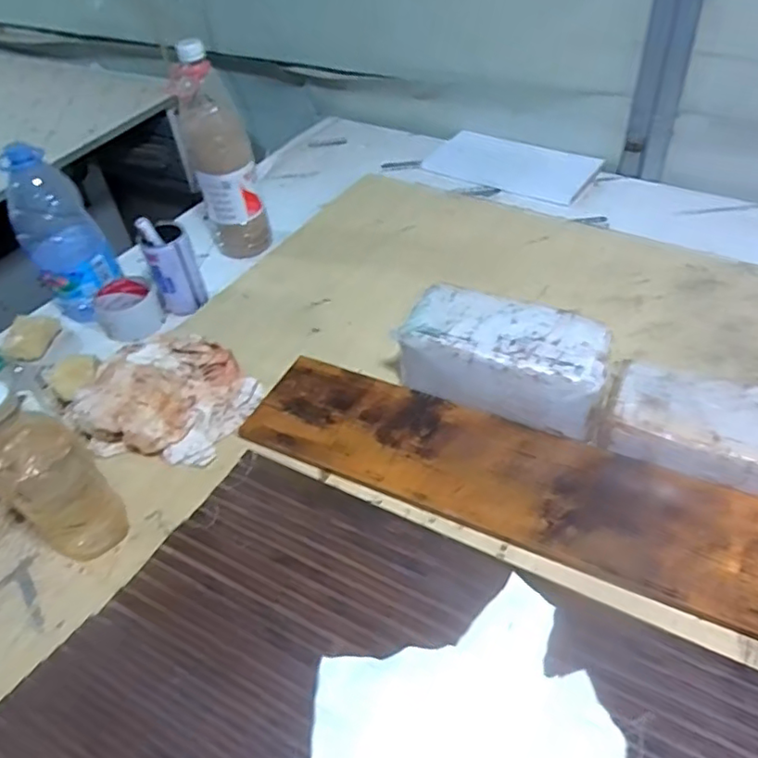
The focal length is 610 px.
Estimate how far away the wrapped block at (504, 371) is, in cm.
67.2
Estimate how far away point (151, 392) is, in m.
0.657
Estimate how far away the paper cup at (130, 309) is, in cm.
87.7
